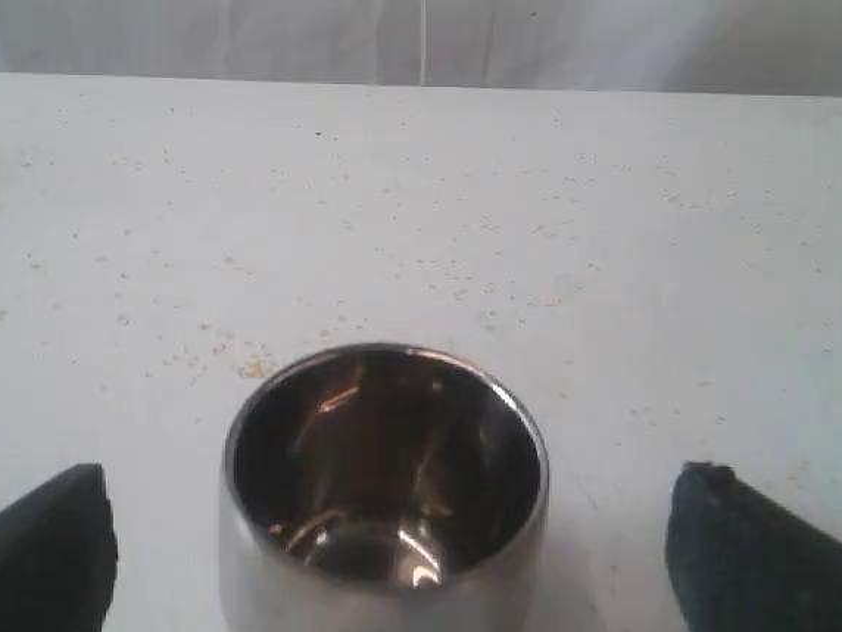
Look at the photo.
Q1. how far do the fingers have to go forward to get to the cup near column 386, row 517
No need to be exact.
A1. I'd say 3 in.

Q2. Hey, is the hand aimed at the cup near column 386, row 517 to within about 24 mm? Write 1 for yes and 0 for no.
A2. 0

